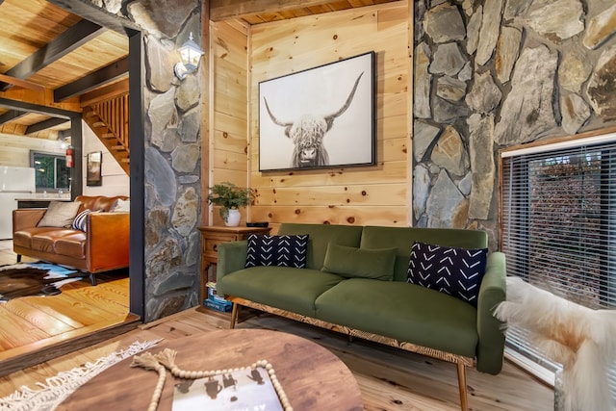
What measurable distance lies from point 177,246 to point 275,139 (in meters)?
1.42

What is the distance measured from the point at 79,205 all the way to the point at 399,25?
4672 mm

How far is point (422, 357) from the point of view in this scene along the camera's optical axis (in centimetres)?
202

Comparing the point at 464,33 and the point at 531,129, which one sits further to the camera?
the point at 464,33

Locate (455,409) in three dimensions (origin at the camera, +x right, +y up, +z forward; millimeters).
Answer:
(724, -1001, 1524)

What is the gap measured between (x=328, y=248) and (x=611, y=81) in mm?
1836

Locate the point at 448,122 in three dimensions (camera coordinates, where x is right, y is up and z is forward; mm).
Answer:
(1065, 629, 2363)

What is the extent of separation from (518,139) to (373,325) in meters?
1.44

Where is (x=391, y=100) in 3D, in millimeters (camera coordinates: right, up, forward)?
(713, 899, 2664)

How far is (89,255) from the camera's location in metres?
3.32

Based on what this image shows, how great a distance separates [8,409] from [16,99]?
552 centimetres

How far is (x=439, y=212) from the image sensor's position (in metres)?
2.42

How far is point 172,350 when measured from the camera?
1.20 meters

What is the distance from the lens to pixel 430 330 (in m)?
1.52

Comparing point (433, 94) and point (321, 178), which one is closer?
point (433, 94)

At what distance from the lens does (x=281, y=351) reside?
3.99ft

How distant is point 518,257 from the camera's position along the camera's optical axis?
200 cm

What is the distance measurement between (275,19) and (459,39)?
74.7 inches

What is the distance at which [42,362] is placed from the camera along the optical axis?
194 cm

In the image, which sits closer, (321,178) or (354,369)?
(354,369)

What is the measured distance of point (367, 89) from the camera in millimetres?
2719

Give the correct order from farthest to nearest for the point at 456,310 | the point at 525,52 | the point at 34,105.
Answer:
the point at 34,105 → the point at 525,52 → the point at 456,310

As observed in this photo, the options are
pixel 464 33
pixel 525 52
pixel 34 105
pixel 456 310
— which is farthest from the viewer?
pixel 34 105
